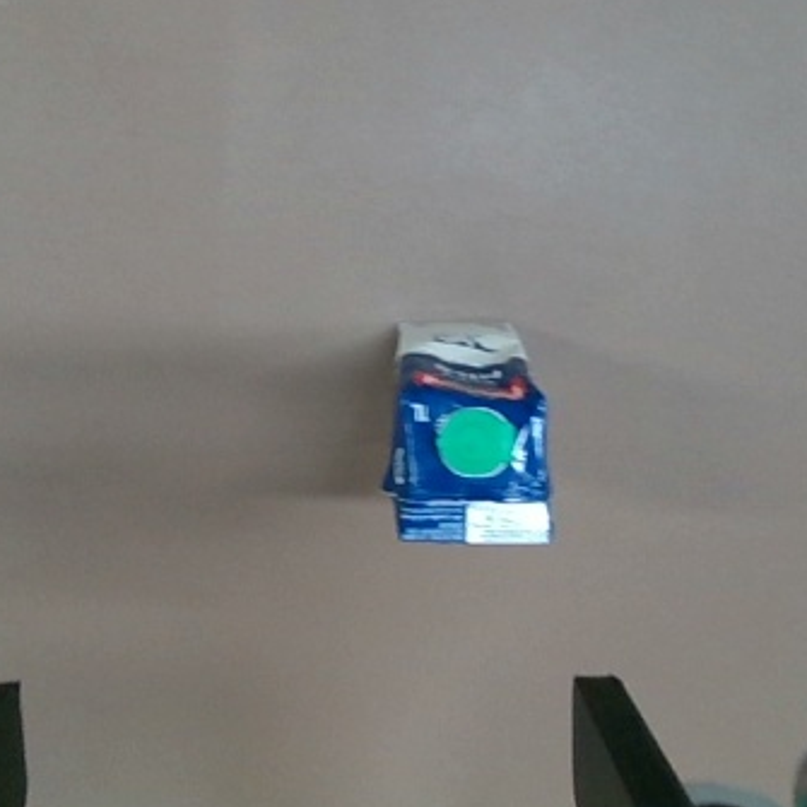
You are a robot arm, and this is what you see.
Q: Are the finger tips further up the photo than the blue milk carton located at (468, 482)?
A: No.
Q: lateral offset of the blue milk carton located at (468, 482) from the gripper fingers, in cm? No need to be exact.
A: Something like 6 centimetres to the right.
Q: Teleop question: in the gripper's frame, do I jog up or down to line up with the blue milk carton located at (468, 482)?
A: The gripper should go down.
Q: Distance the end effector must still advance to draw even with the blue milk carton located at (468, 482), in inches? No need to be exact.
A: 10 inches or so.
